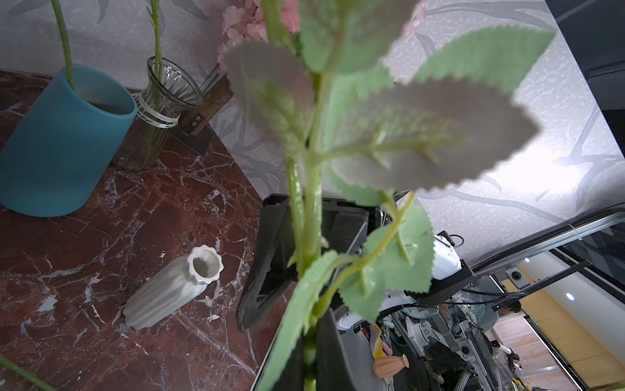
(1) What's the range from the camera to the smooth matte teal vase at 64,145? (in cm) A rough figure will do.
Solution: 26 cm.
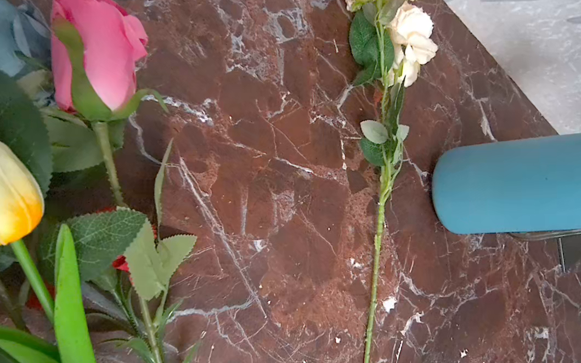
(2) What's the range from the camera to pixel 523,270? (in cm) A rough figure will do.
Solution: 57 cm.
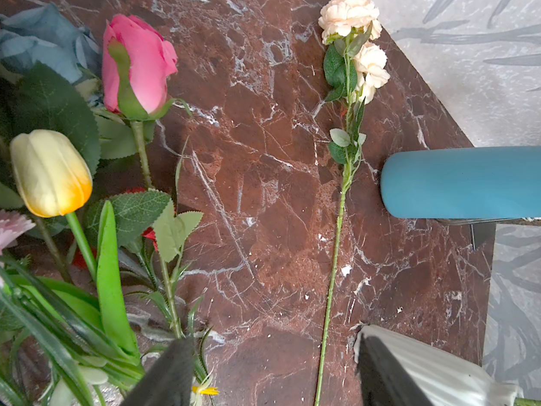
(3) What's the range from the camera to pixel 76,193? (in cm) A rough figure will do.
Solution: 16 cm.
